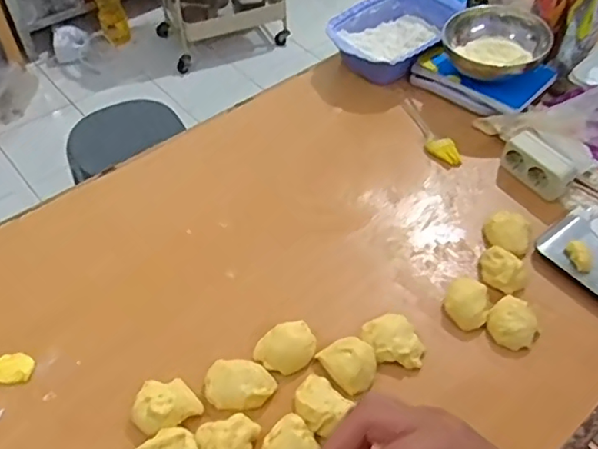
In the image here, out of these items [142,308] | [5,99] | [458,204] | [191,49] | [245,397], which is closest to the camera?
[245,397]

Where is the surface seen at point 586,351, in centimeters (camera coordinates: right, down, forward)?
(35.8, 15.9, 71.7)

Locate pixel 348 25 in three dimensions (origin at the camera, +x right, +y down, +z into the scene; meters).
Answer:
(0.100, -0.397, 1.175)

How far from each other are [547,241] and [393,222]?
0.690 ft

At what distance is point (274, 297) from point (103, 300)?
0.22m

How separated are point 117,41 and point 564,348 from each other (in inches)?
89.09

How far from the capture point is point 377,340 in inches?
27.59

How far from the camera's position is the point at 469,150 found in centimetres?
96.8

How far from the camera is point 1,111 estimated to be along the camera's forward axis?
6.774ft

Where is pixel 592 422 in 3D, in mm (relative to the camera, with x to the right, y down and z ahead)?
(334, 225, 653)

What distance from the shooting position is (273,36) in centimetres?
248.2

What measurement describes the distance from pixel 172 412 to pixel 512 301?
17.04 inches

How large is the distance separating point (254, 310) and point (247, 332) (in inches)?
1.21

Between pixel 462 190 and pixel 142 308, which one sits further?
pixel 462 190

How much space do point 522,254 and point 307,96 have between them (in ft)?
1.50

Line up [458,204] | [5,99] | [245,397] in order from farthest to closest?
[5,99], [458,204], [245,397]

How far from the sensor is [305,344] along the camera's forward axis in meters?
0.70

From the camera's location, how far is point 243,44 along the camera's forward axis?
2458 millimetres

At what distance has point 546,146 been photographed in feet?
2.90

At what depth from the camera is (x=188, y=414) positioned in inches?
25.58

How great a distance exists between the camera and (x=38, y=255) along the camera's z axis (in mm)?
793

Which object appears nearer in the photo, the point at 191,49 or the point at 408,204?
the point at 408,204
